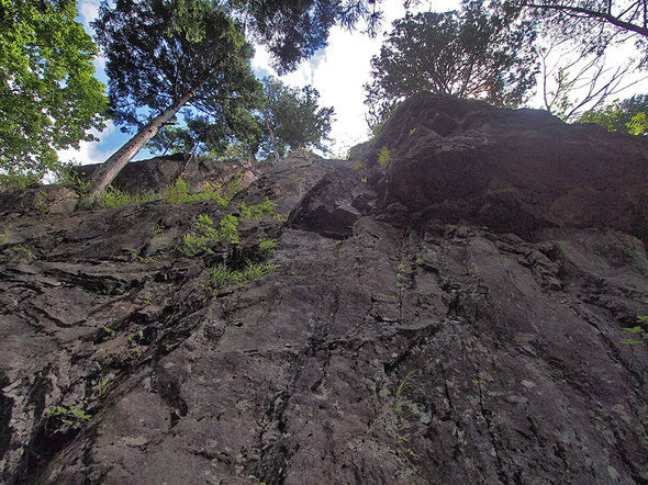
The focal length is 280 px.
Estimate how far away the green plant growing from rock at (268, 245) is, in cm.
539.1
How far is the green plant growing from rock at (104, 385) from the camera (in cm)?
306.0
